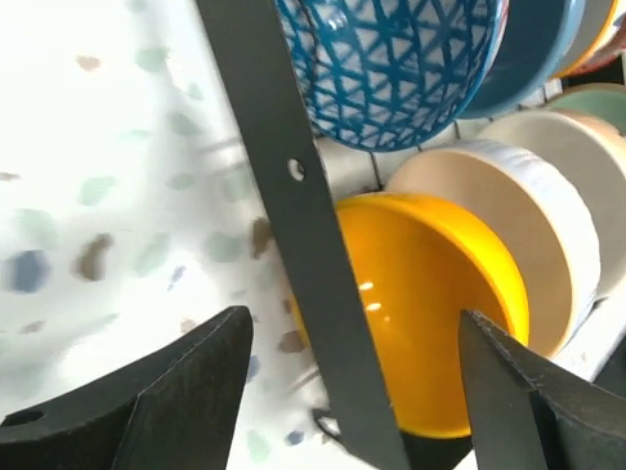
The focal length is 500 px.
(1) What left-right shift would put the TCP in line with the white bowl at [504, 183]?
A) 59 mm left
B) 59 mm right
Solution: B) 59 mm right
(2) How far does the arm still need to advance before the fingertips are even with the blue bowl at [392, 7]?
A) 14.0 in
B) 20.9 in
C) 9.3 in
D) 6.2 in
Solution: D) 6.2 in
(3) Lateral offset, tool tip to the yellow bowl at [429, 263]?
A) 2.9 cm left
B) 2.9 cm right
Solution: B) 2.9 cm right
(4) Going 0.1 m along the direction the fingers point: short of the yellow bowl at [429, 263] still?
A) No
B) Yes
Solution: A) No
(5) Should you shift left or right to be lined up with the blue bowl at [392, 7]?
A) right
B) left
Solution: A) right
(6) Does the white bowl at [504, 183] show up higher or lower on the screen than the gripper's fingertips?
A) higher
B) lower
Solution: A) higher
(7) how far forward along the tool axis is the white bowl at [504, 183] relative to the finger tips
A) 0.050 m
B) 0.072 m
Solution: B) 0.072 m
